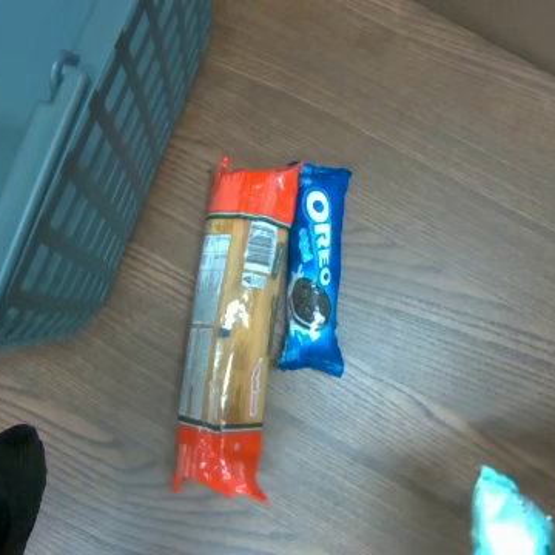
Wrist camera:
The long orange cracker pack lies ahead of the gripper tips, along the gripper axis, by 0.285m.
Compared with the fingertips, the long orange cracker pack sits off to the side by 0.059m left.
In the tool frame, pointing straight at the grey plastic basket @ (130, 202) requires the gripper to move down.
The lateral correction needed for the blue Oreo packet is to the right.
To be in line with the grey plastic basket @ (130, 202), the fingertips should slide 0.134m left.
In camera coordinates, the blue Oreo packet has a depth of 0.444m.
